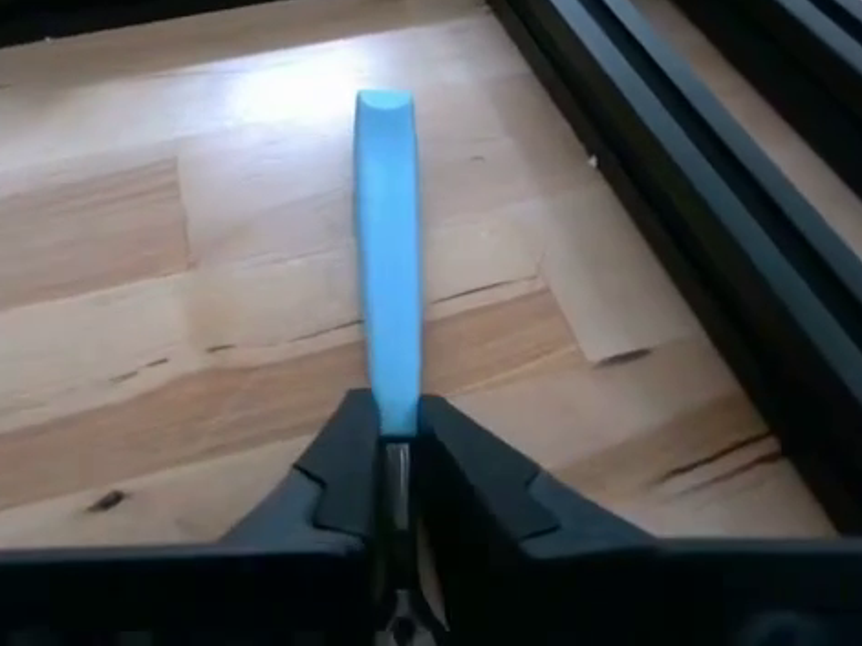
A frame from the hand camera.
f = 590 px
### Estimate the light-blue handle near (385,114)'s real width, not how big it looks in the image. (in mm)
roughly 13 millimetres

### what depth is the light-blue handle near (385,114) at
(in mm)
roughly 141 millimetres

